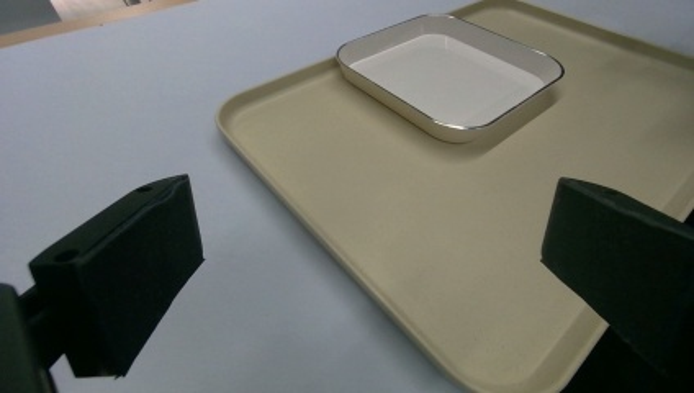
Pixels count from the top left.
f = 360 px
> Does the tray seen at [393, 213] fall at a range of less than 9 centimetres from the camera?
No.
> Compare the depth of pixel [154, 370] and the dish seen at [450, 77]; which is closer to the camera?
Pixel [154, 370].
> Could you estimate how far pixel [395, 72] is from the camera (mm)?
314 millimetres.
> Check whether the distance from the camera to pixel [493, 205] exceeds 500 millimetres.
No.
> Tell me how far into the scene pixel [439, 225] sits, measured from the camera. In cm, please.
20.6 centimetres.
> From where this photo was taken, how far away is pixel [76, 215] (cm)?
20.8 centimetres.
